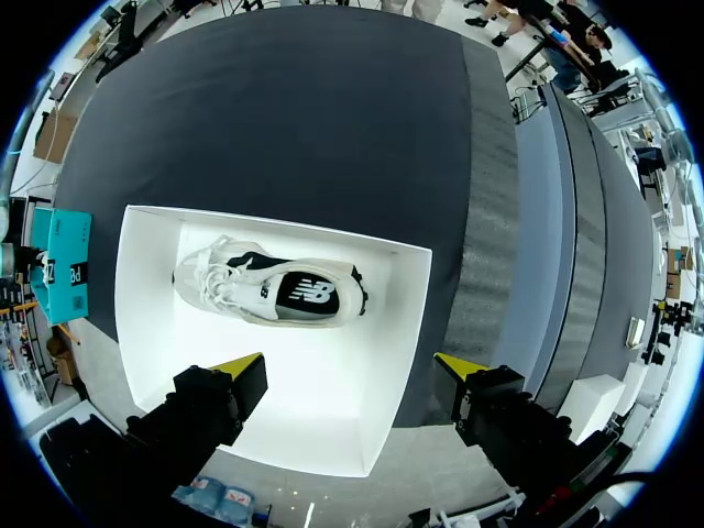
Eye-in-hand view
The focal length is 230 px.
[INFO] depth of the spot at column 325, row 410: 35.3cm
[INFO] measured distance the spot at column 207, row 241 to the spot at column 325, row 410: 35.3cm
[INFO] nearest pick (the spot at column 314, row 321, the spot at column 524, row 238): the spot at column 314, row 321
